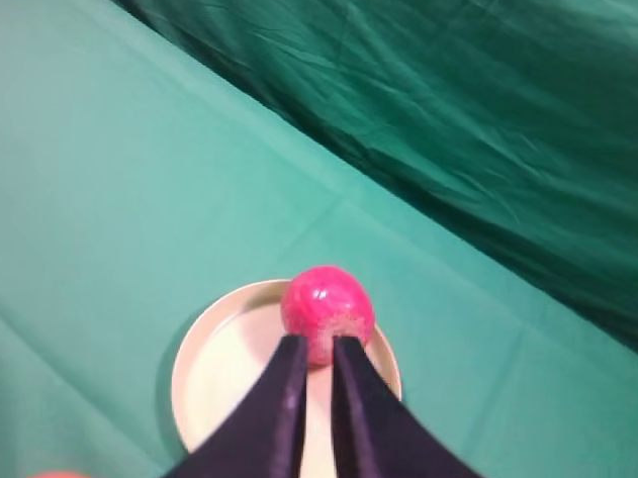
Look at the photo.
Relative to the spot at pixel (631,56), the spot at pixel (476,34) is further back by 2.1 in.
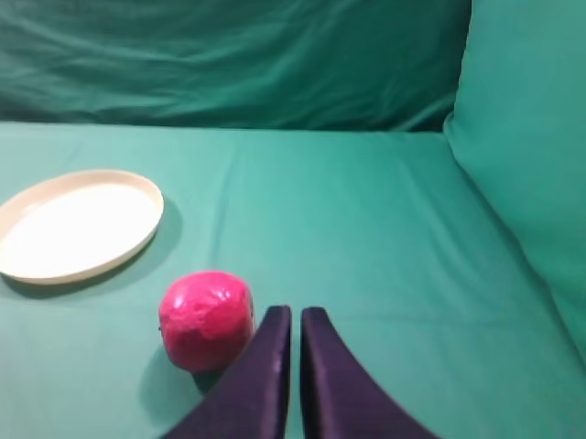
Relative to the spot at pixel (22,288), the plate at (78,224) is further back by 2.8 in.
